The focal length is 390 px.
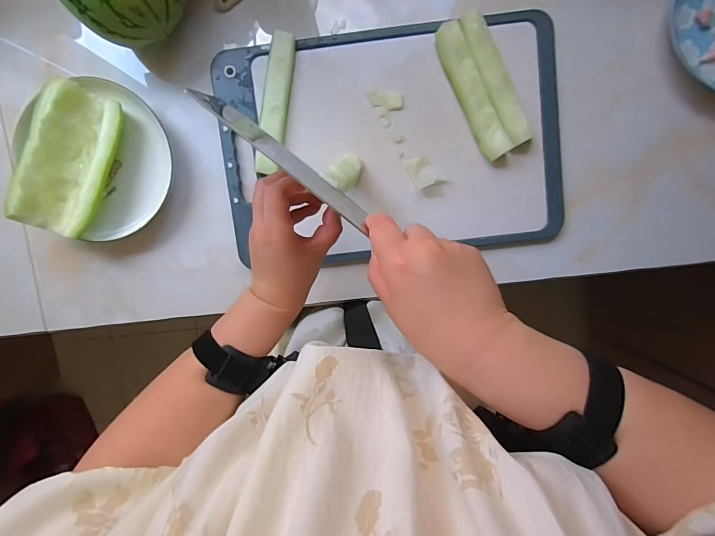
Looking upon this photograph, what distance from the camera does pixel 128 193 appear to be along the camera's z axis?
517 mm

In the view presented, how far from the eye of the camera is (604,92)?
498mm

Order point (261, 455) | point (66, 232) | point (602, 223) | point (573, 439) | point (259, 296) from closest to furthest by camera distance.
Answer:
point (261, 455)
point (573, 439)
point (259, 296)
point (66, 232)
point (602, 223)

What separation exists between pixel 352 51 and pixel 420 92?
99mm

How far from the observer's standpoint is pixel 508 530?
16.6cm

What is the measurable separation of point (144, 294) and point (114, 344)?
103.5cm

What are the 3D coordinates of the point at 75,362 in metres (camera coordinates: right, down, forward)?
(-0.980, 0.327, 1.342)

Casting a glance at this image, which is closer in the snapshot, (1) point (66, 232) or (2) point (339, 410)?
(2) point (339, 410)

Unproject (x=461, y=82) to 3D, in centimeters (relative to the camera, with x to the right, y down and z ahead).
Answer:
(12.7, -22.7, 47.2)

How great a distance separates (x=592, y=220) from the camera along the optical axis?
0.526 metres

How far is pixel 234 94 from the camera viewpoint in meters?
0.493

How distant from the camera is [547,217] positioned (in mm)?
508

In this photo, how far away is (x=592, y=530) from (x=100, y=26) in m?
0.587

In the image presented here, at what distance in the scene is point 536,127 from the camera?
49.3 cm

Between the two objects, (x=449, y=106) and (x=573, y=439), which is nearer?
(x=573, y=439)

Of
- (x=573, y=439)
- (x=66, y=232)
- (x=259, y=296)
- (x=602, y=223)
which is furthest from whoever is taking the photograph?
(x=602, y=223)

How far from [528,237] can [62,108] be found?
0.601 meters

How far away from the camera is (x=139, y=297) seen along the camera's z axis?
20.92 inches

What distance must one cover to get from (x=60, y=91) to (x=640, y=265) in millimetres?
766

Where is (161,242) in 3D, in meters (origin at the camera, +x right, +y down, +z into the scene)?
(-0.268, -0.034, 0.530)

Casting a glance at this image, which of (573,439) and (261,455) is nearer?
(261,455)

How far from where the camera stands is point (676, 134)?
20.02 inches

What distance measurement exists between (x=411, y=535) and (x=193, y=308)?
45.8 centimetres
